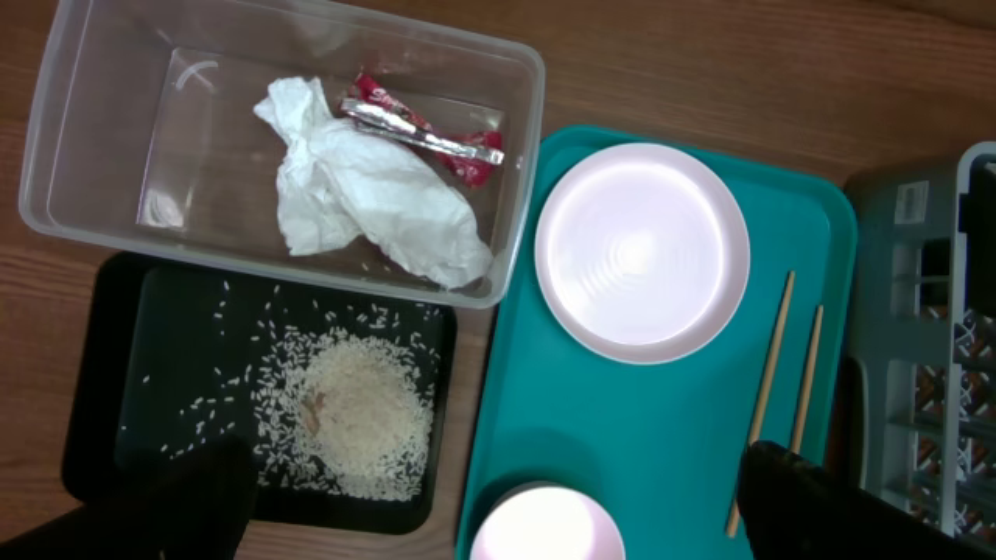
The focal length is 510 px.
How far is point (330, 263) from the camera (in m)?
0.418
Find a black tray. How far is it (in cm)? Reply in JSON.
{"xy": [112, 453], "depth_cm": 39.9}
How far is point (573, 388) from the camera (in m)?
0.437
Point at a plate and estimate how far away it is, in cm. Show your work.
Location: (641, 231)
Opposite edges: (642, 143), (642, 363)
Apparent span = 363 - 143 = 220 px
Real span ~ 18.7 cm
Depth = focal length * real span / apparent span = 510 * 18.7 / 220 = 43.4 cm
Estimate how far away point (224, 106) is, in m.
0.419
